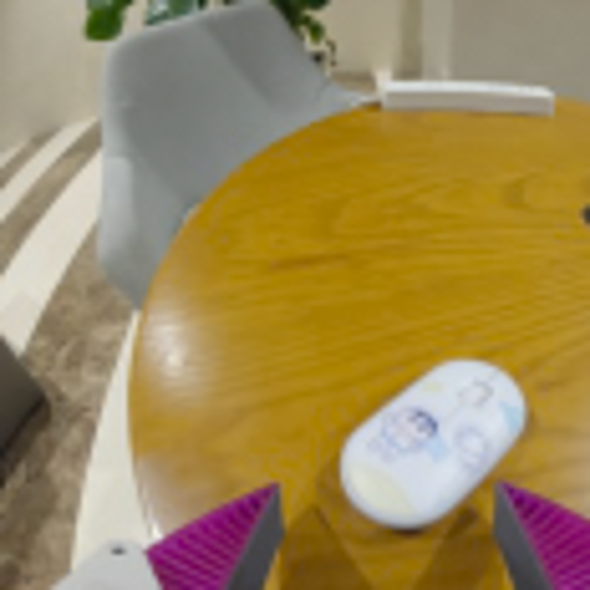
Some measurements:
- depth of the round wooden counter @ <384, 267> relative to the surface at <343, 495>, how much more
Round it. Tell me briefly. Write "can't see it" for anything that's not in the picture.
- Close to 5 inches.
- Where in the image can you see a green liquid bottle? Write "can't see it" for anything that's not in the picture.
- can't see it
- How far is the surface at <63, 297> from me, looking through this camera? Round it. Tell me briefly.
- Approximately 67 inches.
